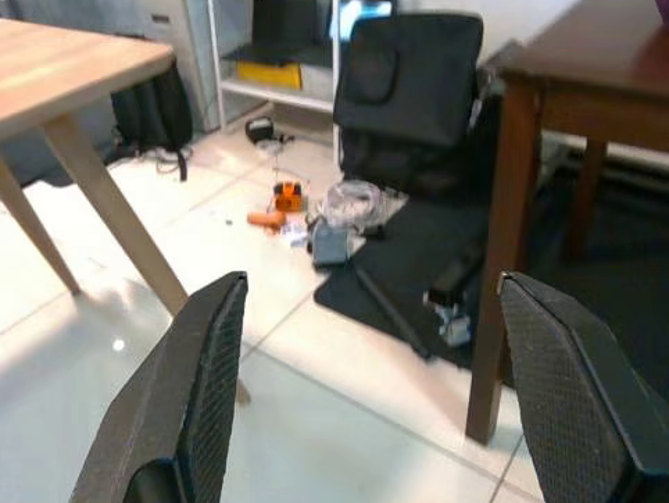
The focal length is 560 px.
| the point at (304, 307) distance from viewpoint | 1226mm. |
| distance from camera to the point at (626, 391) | 77mm. |
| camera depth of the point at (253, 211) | 1573mm. |
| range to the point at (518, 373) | 105mm. |
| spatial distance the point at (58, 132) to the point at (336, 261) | 756mm. |
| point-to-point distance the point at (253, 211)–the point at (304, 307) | 449mm. |
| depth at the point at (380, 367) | 1075mm. |
